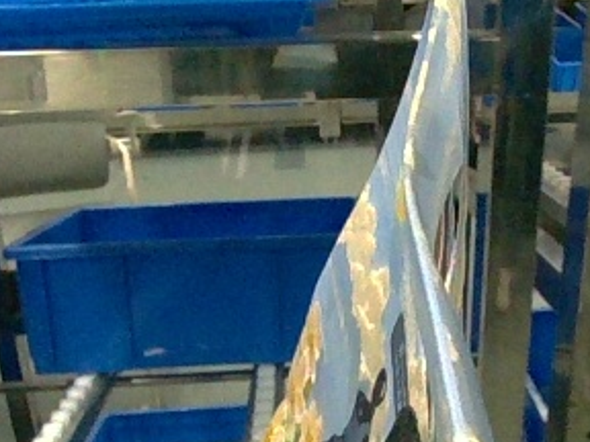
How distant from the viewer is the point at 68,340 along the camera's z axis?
104.4 centimetres

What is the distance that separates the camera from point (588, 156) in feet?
1.882

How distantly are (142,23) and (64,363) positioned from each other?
645 mm

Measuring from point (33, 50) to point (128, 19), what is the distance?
2.81 inches

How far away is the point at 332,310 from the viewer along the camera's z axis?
0.159 m

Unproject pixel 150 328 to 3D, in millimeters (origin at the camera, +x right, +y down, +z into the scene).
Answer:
(-177, 135, 1035)

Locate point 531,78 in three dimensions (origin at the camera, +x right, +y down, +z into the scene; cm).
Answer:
(16.2, -9.7, 54.9)

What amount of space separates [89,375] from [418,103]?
0.994 meters

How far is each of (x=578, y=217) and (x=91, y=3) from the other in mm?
372

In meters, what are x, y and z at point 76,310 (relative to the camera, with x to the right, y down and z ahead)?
(-0.267, 0.112, 1.033)

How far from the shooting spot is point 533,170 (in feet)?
1.876

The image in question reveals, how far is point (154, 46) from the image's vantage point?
50.3cm

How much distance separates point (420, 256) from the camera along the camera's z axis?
113 mm

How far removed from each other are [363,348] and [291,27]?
436 millimetres

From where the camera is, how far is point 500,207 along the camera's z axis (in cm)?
57.2

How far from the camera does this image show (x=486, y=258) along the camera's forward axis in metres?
0.594

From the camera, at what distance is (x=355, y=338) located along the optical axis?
14.2 cm
